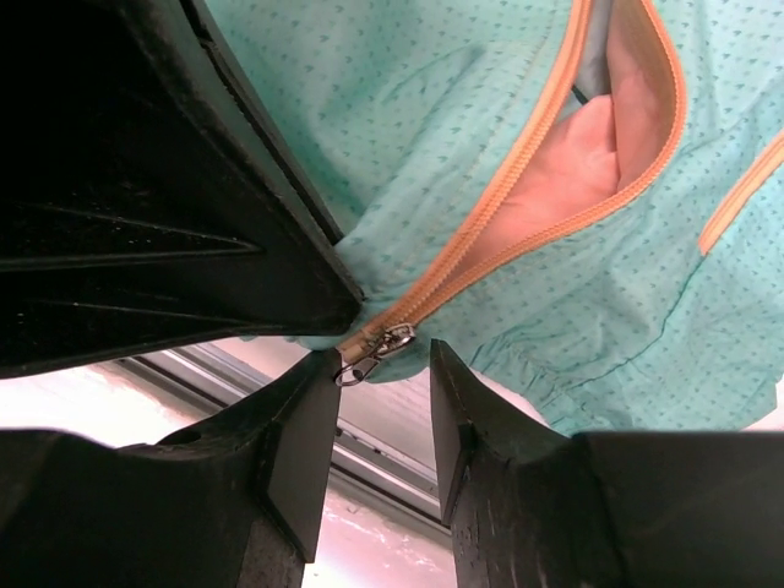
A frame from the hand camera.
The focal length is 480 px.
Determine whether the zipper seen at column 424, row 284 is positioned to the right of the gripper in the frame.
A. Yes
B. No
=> A.
